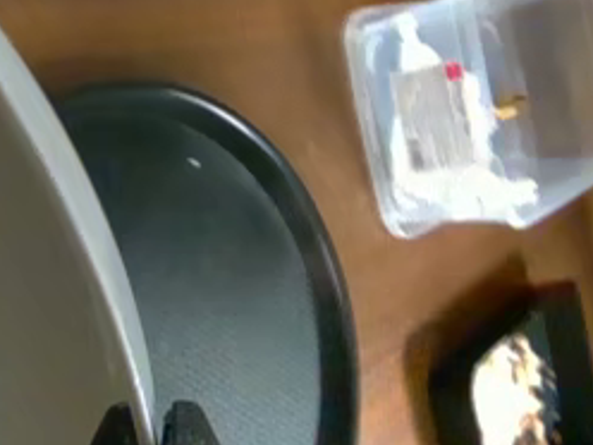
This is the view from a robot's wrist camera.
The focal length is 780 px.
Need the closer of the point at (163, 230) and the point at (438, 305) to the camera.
The point at (163, 230).
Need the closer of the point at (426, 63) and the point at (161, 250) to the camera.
The point at (161, 250).
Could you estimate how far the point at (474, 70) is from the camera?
587 mm.
